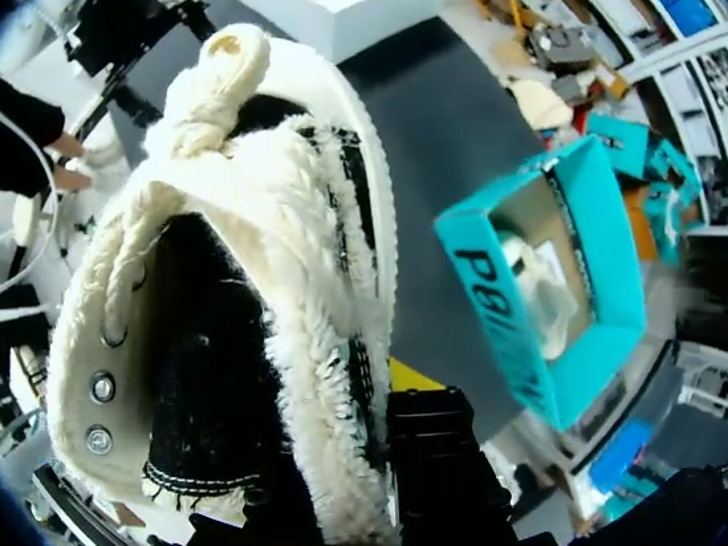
Which of these is closer to the viewer: pixel (557, 110) or pixel (426, 31)?
Answer:
Pixel (426, 31)
If you measured from the camera, how much farther would pixel (545, 465) be than pixel (503, 384)? No need to be exact.
Answer:
29 centimetres
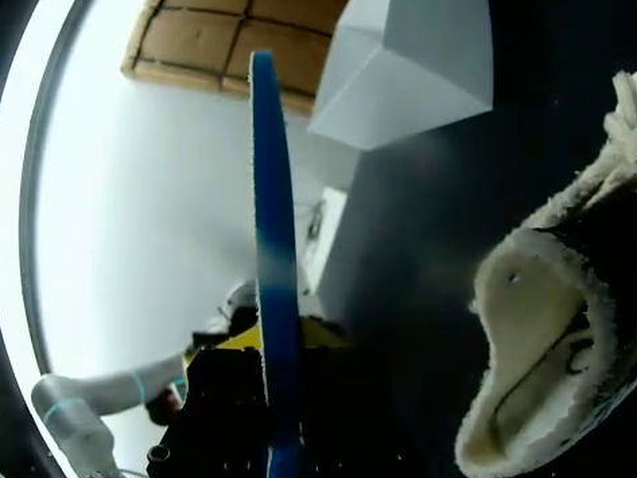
Which of these is closer to the viewer: pixel (426, 296) or pixel (500, 197)?
Answer:
Pixel (500, 197)
